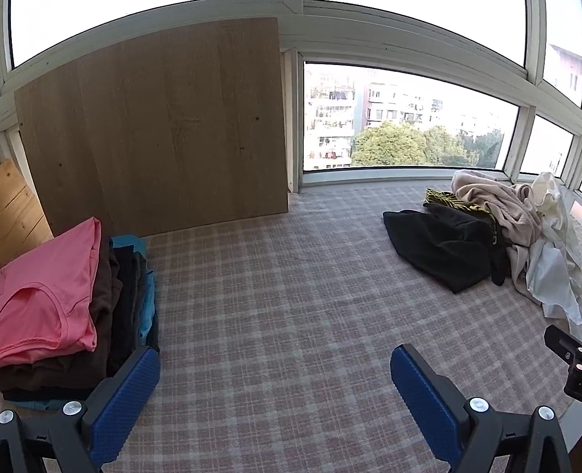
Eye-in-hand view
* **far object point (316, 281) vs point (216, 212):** point (216, 212)
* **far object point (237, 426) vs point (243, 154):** point (243, 154)
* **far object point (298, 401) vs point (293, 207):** point (293, 207)
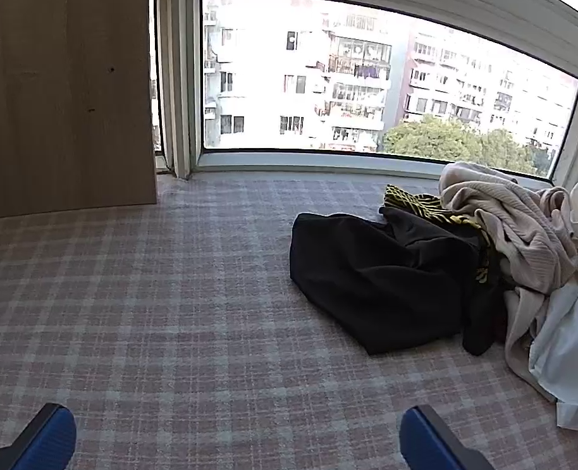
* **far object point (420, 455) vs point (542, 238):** point (542, 238)
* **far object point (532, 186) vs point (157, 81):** point (532, 186)
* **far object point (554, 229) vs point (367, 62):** point (367, 62)
